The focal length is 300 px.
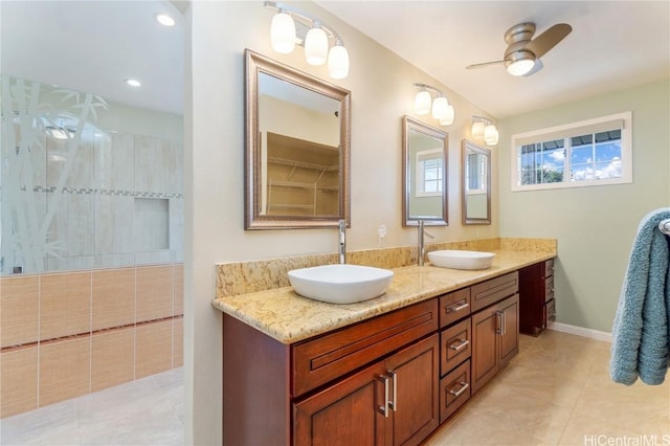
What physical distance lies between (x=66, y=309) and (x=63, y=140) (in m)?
1.19

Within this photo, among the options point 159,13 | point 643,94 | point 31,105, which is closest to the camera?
point 159,13

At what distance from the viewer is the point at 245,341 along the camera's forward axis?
3.74ft

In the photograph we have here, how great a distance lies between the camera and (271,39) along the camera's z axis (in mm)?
1364

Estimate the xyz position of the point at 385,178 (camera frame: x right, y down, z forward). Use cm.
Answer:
(35, -31, 204)

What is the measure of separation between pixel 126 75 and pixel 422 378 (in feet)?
8.98

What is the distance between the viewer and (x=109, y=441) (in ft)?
5.16

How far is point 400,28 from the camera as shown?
1834mm

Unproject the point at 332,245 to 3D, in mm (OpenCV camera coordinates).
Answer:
(-15, 129, 1702)

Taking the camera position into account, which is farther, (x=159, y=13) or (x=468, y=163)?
(x=468, y=163)

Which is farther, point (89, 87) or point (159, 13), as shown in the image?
point (89, 87)

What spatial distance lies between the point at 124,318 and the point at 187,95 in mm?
1887

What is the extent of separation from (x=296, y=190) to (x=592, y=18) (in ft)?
6.60

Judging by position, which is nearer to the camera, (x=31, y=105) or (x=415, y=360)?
(x=415, y=360)

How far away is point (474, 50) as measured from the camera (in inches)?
81.4

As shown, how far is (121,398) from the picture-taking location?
2.00 meters

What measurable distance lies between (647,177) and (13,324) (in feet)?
16.1

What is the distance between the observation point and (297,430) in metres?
0.90

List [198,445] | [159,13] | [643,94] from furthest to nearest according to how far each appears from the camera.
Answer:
[643,94] > [159,13] > [198,445]

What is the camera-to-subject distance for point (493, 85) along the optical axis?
259 centimetres

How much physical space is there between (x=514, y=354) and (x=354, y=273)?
1.63 m

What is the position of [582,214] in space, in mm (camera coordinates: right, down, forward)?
(2443, -88, 2924)

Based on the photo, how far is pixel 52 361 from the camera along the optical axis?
1.96 meters
